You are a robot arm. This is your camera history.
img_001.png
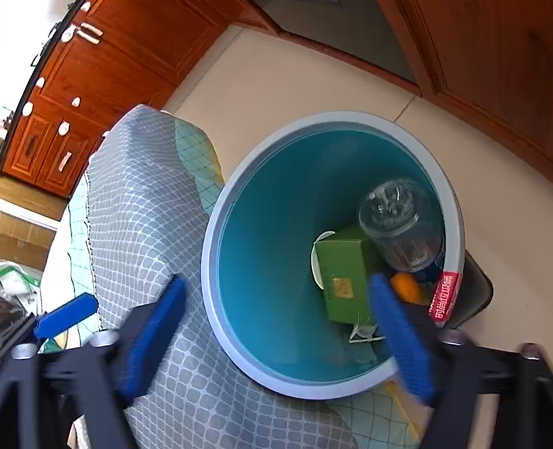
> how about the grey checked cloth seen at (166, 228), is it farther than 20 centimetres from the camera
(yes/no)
Yes.
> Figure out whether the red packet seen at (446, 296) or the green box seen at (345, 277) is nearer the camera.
Looks like the red packet.
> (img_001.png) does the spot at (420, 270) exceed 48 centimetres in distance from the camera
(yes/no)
No.
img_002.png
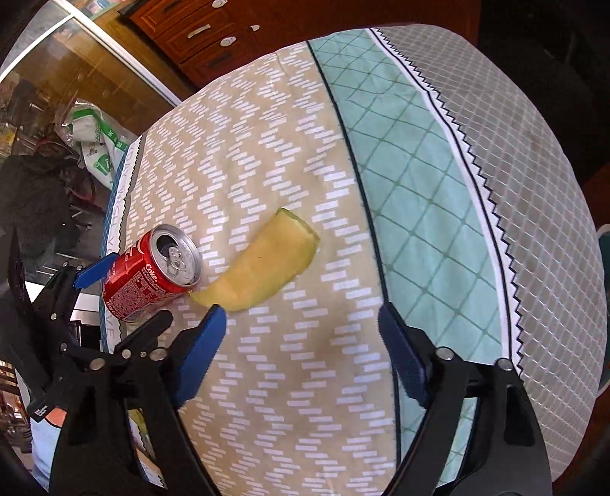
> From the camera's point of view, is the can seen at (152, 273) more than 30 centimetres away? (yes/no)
No.
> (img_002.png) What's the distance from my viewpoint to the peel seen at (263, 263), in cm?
I'd estimate 15.6 centimetres.
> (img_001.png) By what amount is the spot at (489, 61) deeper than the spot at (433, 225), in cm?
It's 4.8 centimetres farther away.
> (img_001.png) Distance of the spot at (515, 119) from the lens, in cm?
It's 33.5 centimetres away.
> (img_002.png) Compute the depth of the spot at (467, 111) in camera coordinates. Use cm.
Roughly 13.9 centimetres.
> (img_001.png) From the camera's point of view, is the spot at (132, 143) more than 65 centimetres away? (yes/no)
No.
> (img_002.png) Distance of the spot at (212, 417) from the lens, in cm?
The depth is 15.2 centimetres.
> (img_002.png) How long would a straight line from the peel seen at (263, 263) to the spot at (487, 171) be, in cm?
Roughly 17.9 centimetres in a straight line.
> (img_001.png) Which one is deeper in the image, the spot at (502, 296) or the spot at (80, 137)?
I'd go with the spot at (80, 137).
